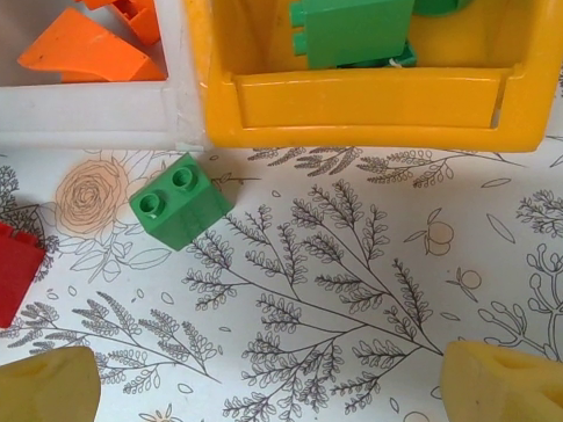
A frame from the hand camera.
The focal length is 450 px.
direct distance the orange-yellow bin @ [367, 107]–the spot at pixel [251, 349]:
10 cm.
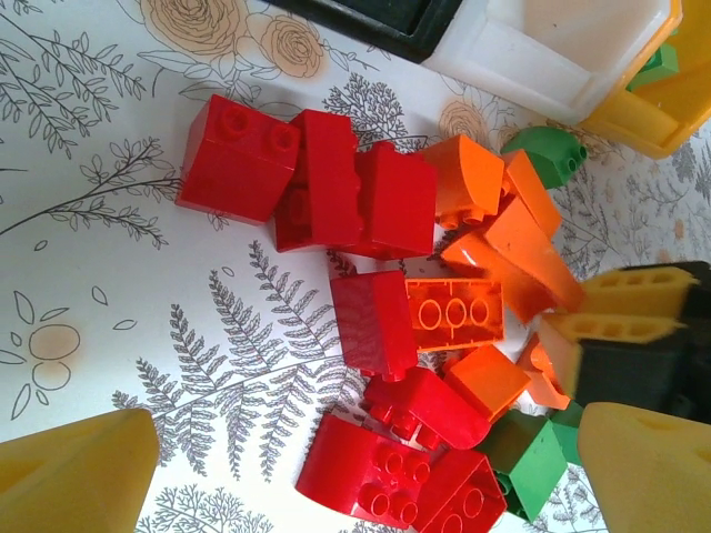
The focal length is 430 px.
direct distance the spot at pixel [60, 224]–the legos @ [378, 322]:
11 cm.
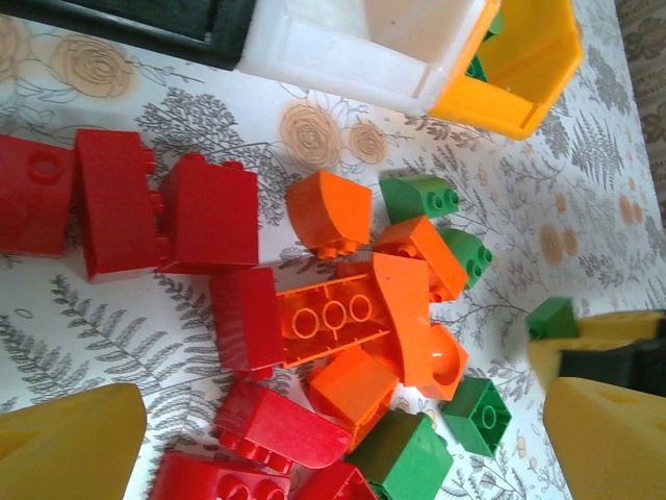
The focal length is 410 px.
direct distance the spot at pixel [350, 256]–the white bin @ [354, 47]:
11 cm.
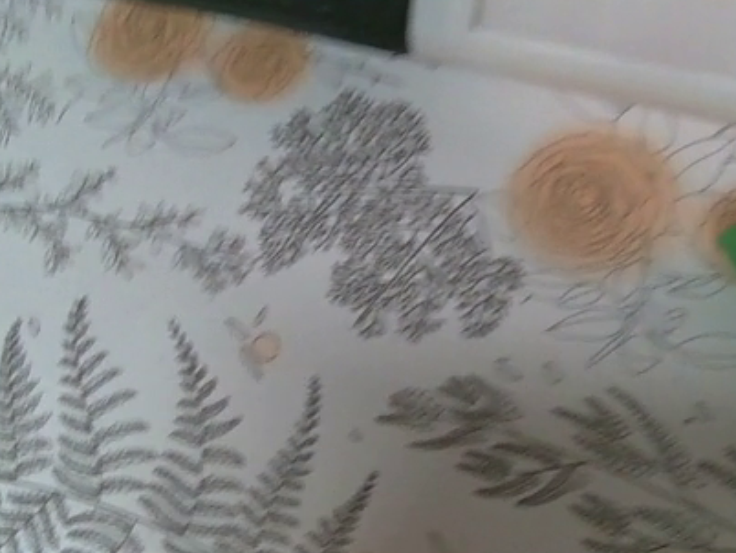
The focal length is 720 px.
direct distance the spot at pixel [403, 129]–the bench @ [158, 444]:
11 cm.
